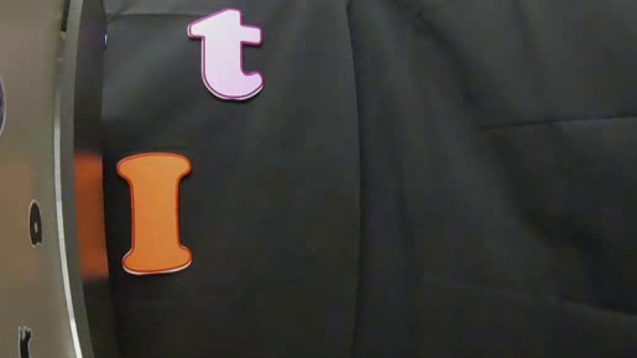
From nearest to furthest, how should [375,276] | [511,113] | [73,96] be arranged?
[73,96] < [511,113] < [375,276]

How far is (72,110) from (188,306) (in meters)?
0.567

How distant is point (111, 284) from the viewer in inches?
26.29

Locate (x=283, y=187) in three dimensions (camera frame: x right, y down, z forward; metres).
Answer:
(-0.071, 0.020, 0.823)

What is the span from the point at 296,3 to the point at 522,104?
552mm

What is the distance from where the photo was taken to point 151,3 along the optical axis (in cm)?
70.9

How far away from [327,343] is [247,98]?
2.150ft

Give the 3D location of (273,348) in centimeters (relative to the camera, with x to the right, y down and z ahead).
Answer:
(-8.7, 43.1, 81.8)

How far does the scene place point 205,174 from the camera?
0.751 metres

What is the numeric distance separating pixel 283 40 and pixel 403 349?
820mm

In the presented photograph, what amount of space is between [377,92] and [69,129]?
0.733m

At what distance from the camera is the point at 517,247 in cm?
63.9

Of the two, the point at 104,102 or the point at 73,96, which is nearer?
the point at 73,96

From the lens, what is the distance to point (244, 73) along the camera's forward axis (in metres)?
0.790

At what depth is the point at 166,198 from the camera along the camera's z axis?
71.7 cm

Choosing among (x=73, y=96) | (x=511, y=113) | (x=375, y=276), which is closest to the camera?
(x=73, y=96)

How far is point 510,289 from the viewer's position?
641 millimetres

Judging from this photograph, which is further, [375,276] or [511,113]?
[375,276]

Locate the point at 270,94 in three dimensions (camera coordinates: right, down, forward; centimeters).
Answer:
(-9.5, -20.1, 81.7)

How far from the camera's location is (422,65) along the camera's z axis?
32.06 inches

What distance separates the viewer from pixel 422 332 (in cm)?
78.1

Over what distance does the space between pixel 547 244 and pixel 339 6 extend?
2.444 ft
